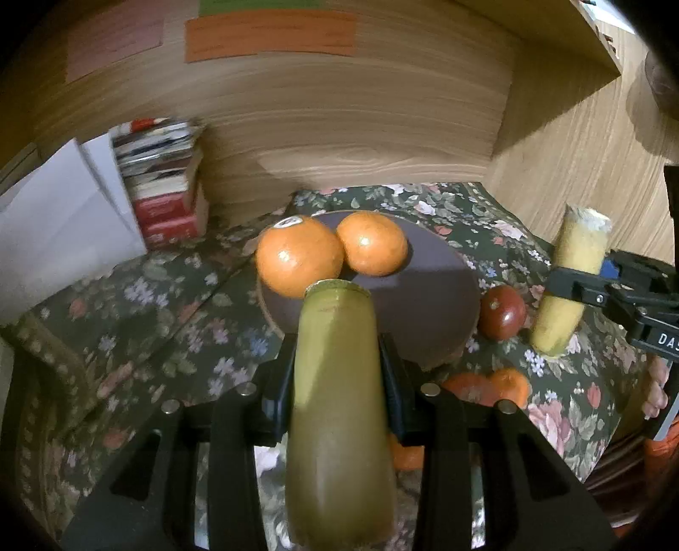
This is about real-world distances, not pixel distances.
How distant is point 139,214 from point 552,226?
1.894ft

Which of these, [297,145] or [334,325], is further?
[297,145]

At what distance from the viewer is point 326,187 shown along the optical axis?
369 mm

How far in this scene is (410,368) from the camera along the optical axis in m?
0.088

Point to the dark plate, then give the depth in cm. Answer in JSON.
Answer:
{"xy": [429, 305], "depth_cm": 21.9}

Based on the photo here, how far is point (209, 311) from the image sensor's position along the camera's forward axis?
19.9 centimetres

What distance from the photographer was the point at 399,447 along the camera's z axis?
11.6 centimetres

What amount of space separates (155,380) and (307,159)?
31.7cm

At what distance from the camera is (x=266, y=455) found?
124 millimetres

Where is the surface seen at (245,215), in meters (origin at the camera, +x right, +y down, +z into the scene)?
(-0.126, -0.078, 0.327)

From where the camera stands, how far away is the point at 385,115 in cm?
31.9

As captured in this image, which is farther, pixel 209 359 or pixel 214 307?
pixel 214 307

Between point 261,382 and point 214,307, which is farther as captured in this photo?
point 214,307

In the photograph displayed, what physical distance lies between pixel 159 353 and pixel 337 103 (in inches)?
13.49

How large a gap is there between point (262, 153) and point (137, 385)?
0.298 m

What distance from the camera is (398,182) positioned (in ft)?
1.334

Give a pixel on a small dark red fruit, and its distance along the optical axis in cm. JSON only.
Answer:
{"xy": [502, 311], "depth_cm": 18.4}

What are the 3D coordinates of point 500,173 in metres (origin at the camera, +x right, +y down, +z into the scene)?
(0.315, -0.197, 0.411)

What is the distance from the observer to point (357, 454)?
0.060 m
